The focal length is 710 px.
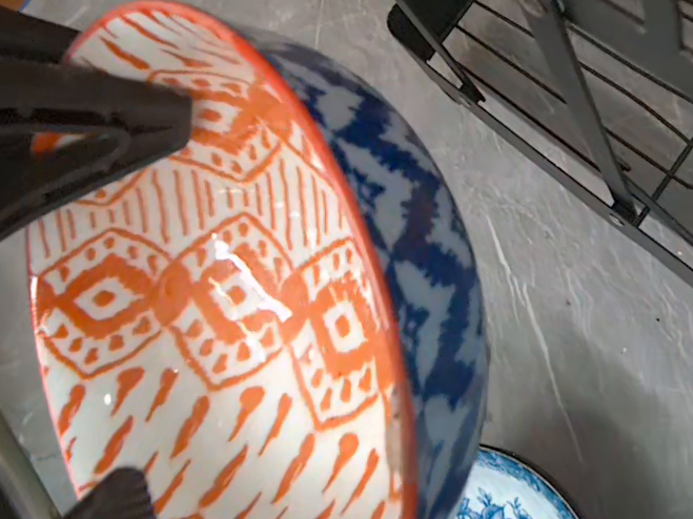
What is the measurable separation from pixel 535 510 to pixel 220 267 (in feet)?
0.63

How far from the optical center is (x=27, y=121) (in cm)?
14.4

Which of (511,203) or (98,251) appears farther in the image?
(511,203)

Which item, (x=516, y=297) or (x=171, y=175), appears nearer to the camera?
(x=171, y=175)

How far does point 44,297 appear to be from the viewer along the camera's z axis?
18.6 cm

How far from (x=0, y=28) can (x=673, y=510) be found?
315 mm

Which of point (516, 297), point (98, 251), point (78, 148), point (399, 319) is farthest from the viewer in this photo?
point (516, 297)

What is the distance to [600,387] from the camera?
1.138ft

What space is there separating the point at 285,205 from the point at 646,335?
23.3cm

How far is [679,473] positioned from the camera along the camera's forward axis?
32.4 cm

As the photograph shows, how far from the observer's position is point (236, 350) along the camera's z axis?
19.2 cm

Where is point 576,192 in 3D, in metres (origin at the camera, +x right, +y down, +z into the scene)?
(0.122, -0.033, 0.363)

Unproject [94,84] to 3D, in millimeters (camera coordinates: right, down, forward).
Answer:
(-48, -33, 146)

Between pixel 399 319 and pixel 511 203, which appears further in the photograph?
pixel 511 203

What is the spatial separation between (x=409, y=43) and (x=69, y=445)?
25.2 cm

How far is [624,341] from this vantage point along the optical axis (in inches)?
13.53

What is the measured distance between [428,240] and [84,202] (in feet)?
0.34

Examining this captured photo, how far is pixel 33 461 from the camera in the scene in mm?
513

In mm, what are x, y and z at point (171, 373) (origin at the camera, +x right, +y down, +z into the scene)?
(-40, 23, 192)

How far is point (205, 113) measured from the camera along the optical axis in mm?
165

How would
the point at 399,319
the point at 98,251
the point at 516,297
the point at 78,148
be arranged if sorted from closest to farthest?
the point at 399,319 → the point at 78,148 → the point at 98,251 → the point at 516,297

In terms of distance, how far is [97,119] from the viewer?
0.499ft

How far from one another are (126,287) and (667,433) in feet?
0.83
